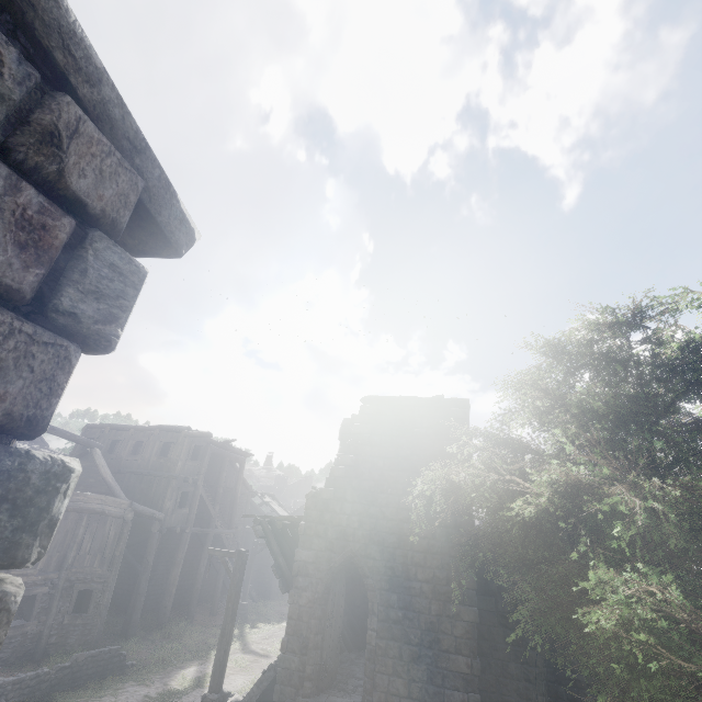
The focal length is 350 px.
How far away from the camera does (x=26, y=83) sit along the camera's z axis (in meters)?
1.27

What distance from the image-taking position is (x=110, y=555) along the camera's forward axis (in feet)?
54.8

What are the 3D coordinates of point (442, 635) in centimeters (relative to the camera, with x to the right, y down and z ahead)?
(277, 862, 1062)

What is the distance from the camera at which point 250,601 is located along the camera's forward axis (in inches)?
1105

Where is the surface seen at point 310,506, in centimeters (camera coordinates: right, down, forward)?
(-149, 577, 1305)

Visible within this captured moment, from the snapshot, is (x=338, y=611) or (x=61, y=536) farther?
(x=61, y=536)

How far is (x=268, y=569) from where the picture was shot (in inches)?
1232

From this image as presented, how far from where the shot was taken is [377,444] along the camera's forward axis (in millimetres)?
13531

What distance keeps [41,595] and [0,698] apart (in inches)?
181

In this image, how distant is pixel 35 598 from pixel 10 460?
19.4m

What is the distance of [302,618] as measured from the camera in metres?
11.6

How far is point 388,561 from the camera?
11.8 m

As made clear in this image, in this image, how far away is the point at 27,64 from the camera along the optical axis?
127cm

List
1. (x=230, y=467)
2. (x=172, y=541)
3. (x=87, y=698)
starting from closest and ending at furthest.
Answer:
(x=87, y=698) < (x=172, y=541) < (x=230, y=467)

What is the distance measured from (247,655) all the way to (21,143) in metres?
22.7

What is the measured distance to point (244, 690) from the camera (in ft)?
43.6

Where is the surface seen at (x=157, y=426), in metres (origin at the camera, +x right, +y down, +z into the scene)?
(-12.82, 4.97, 23.23)

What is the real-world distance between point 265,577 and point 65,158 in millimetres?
36708

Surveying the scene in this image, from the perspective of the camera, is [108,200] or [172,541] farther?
[172,541]

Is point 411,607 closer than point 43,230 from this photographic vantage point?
No

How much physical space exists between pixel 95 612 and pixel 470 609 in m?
16.5

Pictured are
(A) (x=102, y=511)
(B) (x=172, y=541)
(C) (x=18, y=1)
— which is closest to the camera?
(C) (x=18, y=1)

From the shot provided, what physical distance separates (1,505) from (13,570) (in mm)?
18405
